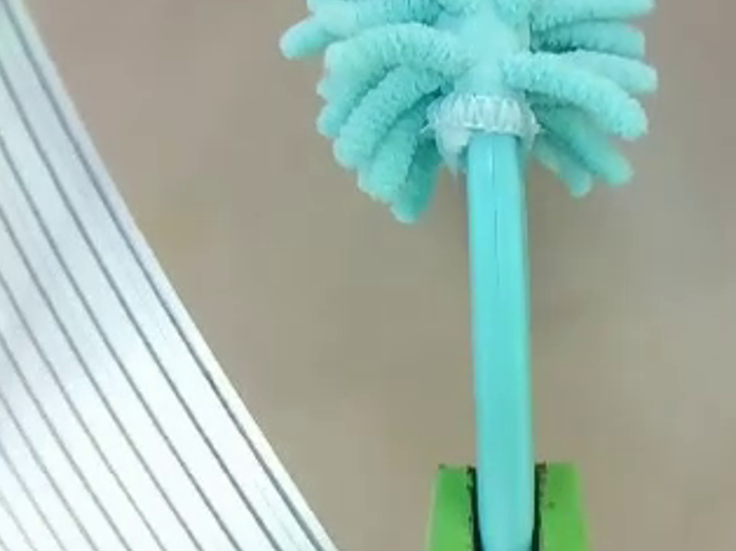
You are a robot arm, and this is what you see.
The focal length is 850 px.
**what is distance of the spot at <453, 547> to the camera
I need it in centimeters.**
That's 11.9 centimeters.

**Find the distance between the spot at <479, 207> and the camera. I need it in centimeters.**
13.1 centimeters.

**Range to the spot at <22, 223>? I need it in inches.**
Estimated at 26.0 inches.

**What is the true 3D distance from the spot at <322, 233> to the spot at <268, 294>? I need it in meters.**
The distance is about 0.047 meters.

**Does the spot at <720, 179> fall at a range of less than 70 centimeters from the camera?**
yep

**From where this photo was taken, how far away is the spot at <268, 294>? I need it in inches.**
The depth is 18.8 inches.

